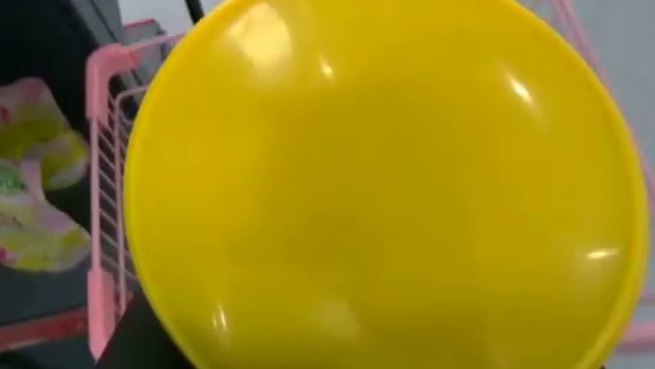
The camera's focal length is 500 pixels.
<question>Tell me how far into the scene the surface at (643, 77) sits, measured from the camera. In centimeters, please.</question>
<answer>142.2 centimeters.</answer>
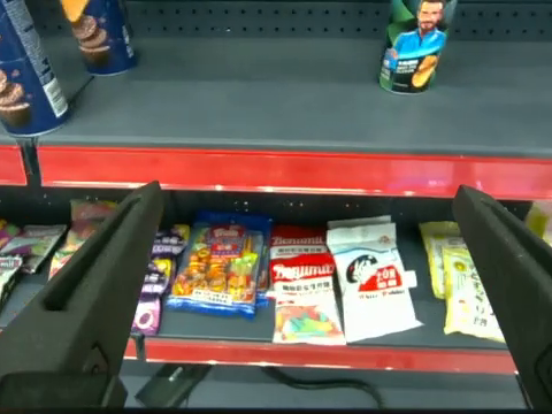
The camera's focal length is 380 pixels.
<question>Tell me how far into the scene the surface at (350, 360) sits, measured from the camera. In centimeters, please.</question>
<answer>66.7 centimeters.</answer>
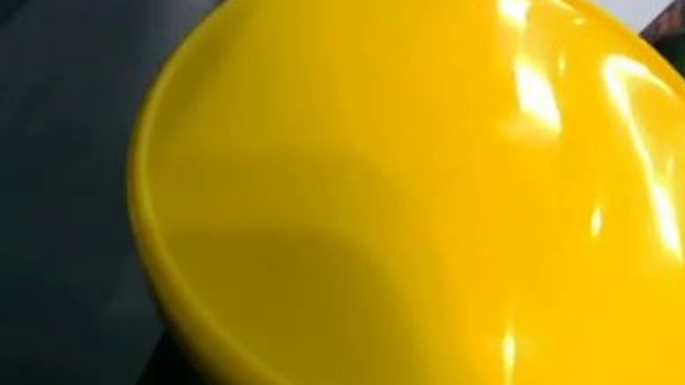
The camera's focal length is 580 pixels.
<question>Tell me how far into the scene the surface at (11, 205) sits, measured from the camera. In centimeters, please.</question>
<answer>29.0 centimeters.</answer>
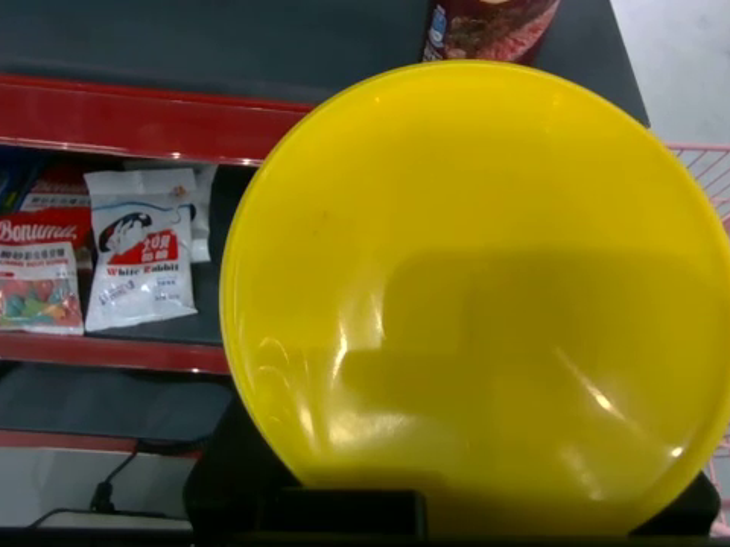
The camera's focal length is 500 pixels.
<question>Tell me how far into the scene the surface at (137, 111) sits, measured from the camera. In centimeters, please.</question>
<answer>28.9 centimeters.</answer>
